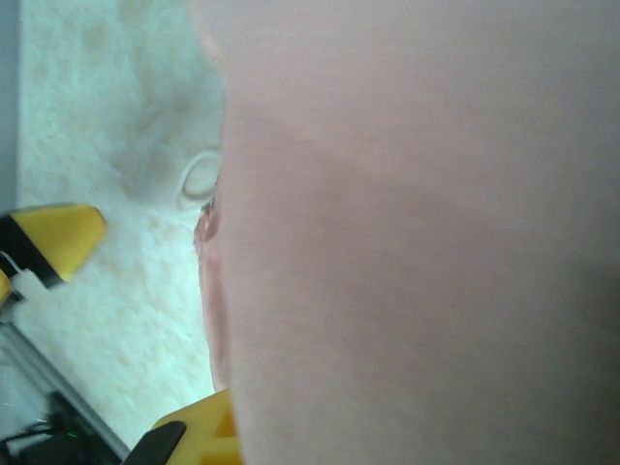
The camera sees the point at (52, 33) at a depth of 46.9 cm.
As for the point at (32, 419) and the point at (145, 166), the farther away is the point at (32, 419).
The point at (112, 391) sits 43.6 cm from the camera.
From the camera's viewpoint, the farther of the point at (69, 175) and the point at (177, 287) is the point at (69, 175).
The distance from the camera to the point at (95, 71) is 41.4 cm.
